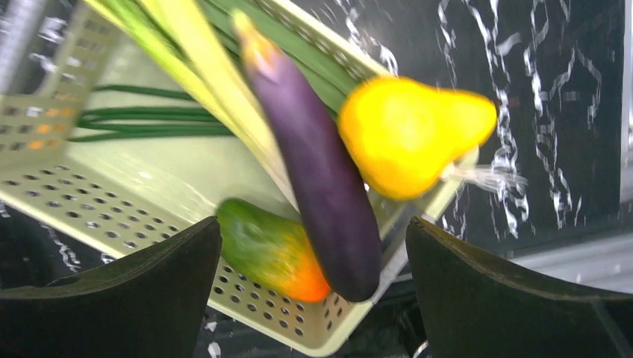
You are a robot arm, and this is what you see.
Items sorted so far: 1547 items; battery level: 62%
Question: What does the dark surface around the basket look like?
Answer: Black with white marble-like veins

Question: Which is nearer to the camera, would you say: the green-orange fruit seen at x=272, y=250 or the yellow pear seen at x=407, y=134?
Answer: The yellow pear is nearer.

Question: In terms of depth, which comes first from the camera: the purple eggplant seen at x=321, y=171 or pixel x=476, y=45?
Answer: The closer one is the purple eggplant seen at x=321, y=171.

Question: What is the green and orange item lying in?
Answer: A pale plastic basket with holes

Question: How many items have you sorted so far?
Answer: You have sorted 1547 items so far.

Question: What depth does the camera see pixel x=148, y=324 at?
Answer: Looks like 8.5 cm.

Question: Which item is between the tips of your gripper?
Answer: The purple eggplant

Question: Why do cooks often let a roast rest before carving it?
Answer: Resting helps the meat keep more of its juices when it is cut.

